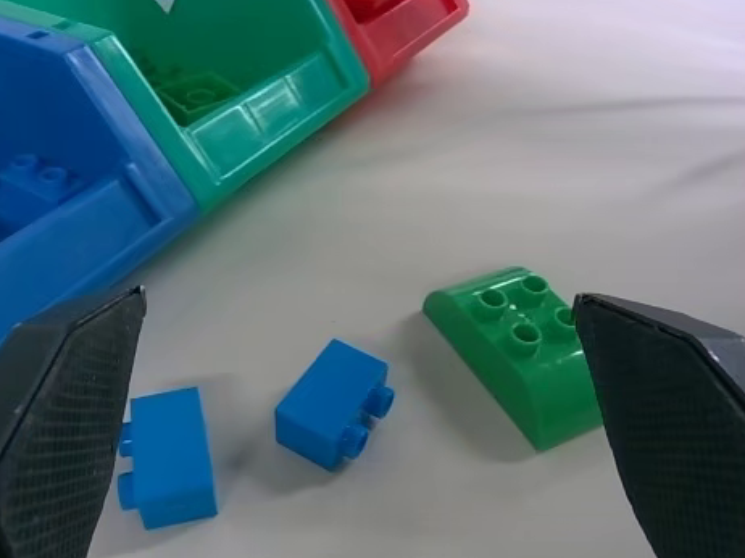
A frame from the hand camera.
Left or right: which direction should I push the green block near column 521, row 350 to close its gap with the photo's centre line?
left
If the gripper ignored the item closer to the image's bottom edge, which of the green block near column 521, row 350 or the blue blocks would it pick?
the green block
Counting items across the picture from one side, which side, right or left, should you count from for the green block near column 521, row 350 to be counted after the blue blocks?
left
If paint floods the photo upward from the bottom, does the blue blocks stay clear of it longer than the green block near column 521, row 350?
no
